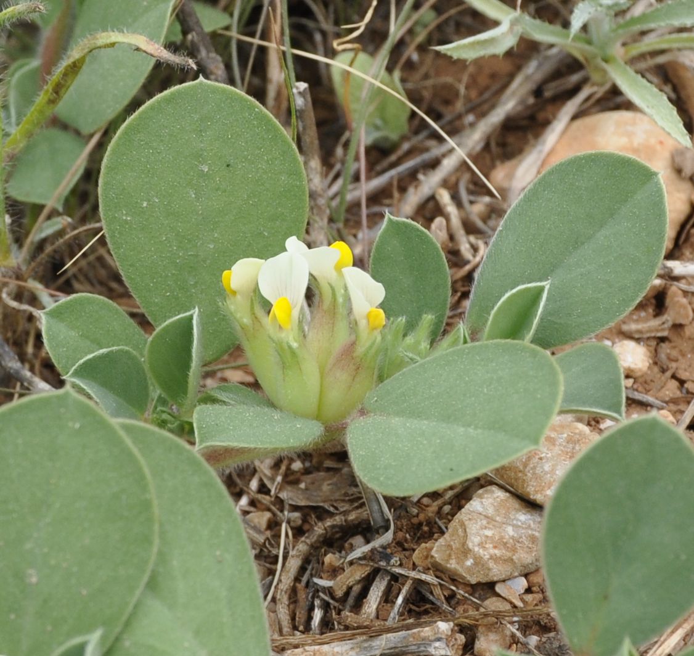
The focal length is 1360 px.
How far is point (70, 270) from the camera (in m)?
0.295
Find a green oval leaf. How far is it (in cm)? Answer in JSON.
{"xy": [199, 200], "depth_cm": 23.1}
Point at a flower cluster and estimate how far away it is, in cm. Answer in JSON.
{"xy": [306, 334], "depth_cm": 22.6}
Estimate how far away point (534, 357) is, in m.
0.194
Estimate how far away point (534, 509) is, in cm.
23.2
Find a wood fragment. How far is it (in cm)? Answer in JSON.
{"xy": [389, 644], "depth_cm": 21.3}
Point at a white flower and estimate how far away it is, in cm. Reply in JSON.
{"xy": [285, 287], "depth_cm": 21.9}
